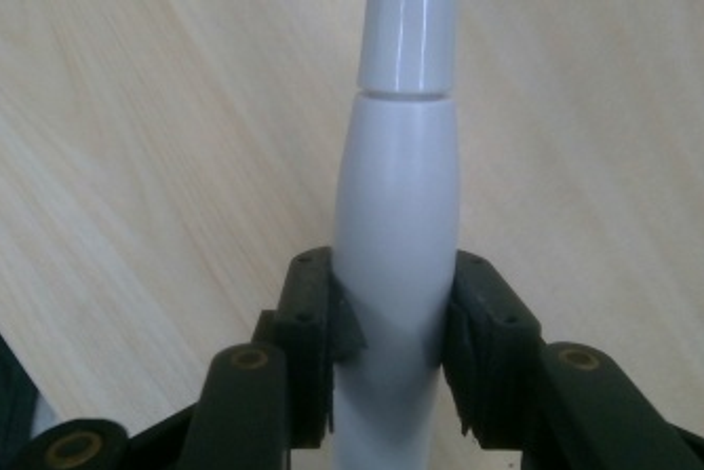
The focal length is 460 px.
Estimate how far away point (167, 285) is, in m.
0.151
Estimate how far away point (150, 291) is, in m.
0.152
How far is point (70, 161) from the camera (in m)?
0.147
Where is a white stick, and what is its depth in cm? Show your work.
Pixel: (397, 184)
Edge pixels: (333, 249), (453, 256)
Span in the image = √((453 - 333)² + (256 - 249)²) = 120 px
Real span ≈ 2.3 cm
Distance = focal length × real span / span in the image = 460 × 2.3 / 120 = 8.8 cm
